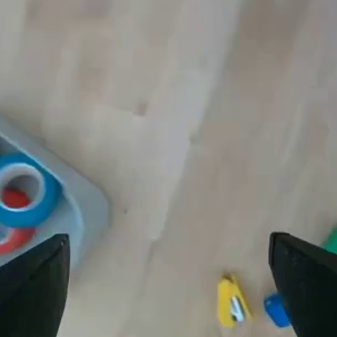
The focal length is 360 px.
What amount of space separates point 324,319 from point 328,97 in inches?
9.13

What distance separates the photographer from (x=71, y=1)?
1.034ft

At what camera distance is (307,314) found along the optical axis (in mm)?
89

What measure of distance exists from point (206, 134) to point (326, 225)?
116mm

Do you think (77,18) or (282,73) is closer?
(282,73)

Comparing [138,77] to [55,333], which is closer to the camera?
[55,333]

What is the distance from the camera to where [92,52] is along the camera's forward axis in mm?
314

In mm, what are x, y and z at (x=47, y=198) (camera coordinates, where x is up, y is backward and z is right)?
(-25, -292, -102)

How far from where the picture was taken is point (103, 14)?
0.310 metres

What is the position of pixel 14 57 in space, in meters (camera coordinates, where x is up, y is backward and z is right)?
(0.104, -0.329, -0.144)

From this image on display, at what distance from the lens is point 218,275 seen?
0.995 ft

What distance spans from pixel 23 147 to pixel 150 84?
11.6 cm

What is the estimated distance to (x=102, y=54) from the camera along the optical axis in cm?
31.2

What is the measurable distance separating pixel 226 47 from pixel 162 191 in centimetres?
12.7

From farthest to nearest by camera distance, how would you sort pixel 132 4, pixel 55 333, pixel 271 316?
1. pixel 132 4
2. pixel 271 316
3. pixel 55 333

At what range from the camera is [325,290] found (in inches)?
3.24

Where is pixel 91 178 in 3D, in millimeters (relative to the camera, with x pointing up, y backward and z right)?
(-9, -320, -70)

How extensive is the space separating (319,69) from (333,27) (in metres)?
0.031

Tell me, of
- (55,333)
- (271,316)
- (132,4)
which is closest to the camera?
(55,333)

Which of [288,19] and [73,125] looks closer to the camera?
[288,19]

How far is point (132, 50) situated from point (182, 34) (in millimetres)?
43

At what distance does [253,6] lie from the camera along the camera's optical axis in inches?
11.33

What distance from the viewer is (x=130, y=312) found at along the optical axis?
0.320m
